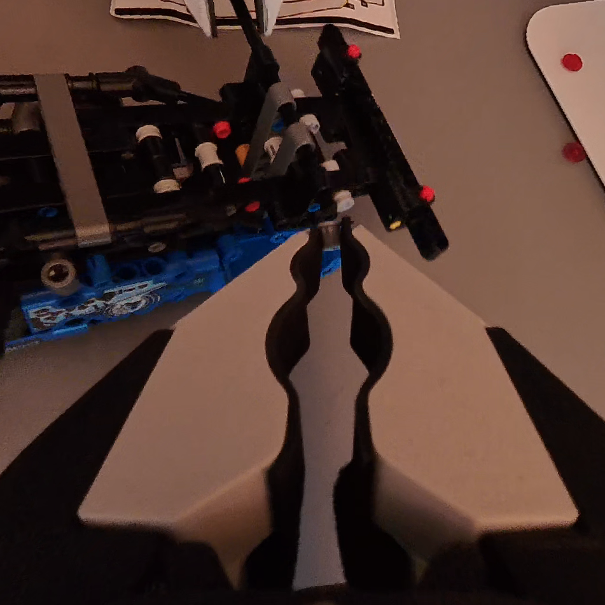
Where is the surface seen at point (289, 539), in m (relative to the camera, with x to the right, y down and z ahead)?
(-0.003, 0.080, 0.179)

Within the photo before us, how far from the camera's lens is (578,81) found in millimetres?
259

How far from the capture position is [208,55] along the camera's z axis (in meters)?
0.244

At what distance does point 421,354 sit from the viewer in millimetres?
89

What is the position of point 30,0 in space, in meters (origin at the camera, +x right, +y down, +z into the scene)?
(-0.127, -0.144, 0.244)

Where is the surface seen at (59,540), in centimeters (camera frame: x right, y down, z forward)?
(-2.8, 2.8, 6.4)

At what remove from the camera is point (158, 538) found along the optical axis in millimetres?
64

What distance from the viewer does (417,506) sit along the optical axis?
6.8cm

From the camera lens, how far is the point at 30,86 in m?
0.144

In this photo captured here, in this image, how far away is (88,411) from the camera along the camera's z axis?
0.080 m

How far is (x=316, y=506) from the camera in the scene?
184 millimetres

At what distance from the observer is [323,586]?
0.577 feet
